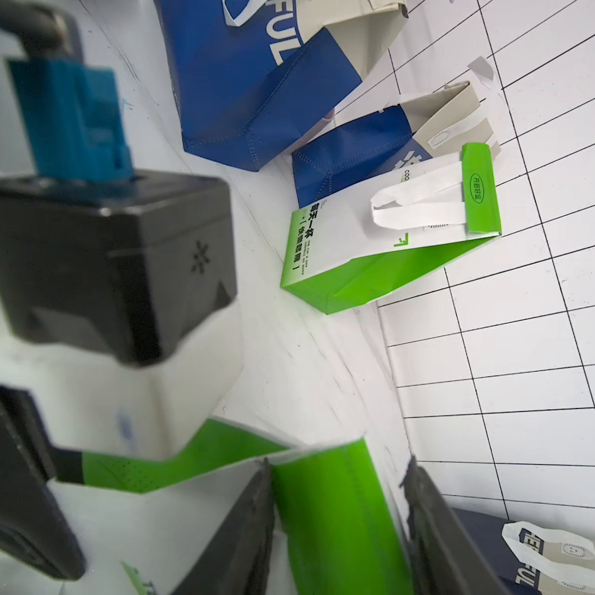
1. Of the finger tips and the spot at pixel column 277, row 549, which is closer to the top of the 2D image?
The finger tips.
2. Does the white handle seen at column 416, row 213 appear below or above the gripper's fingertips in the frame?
Above.
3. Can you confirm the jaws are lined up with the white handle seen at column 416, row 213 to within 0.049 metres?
Nope.
